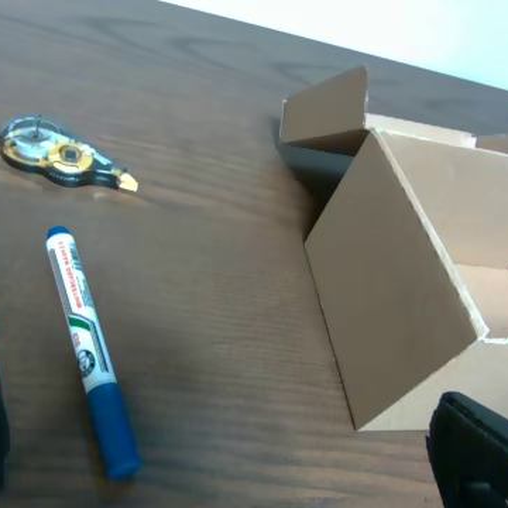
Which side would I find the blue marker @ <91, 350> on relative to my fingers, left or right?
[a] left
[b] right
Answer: [a]
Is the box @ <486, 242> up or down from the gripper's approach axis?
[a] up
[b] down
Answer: [b]
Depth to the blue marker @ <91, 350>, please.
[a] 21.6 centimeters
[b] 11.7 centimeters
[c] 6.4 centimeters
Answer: [a]
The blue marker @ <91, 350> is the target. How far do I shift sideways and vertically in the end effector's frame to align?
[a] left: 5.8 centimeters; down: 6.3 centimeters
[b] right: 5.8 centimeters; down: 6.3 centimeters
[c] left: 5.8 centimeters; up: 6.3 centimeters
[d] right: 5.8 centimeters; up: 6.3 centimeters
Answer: [a]
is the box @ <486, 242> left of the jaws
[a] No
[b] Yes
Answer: [a]
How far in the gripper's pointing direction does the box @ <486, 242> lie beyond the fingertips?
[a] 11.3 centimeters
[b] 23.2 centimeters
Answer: [b]
